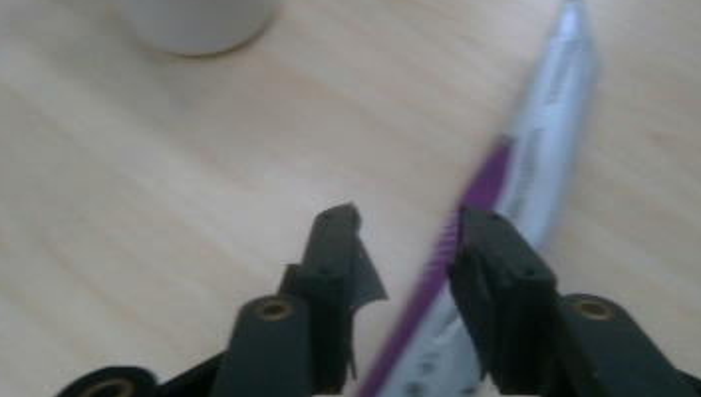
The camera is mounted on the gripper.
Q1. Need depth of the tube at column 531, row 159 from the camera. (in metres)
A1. Approximately 0.164 metres

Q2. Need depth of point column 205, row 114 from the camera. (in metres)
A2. Approximately 0.186 metres

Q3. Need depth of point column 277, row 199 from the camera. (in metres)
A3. Approximately 0.169 metres

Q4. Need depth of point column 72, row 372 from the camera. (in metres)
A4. Approximately 0.143 metres

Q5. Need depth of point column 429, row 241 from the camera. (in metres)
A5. Approximately 0.161 metres

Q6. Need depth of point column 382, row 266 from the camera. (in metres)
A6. Approximately 0.157 metres

